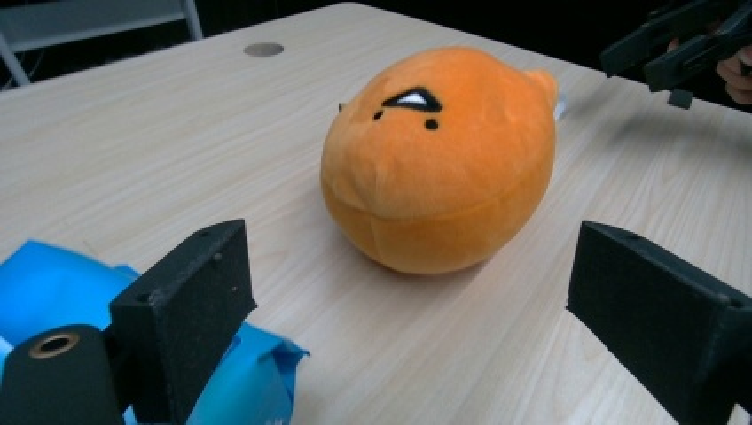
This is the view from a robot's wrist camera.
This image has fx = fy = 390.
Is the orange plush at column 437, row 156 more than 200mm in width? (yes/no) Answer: No.
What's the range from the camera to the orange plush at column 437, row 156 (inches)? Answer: Around 6.4in.
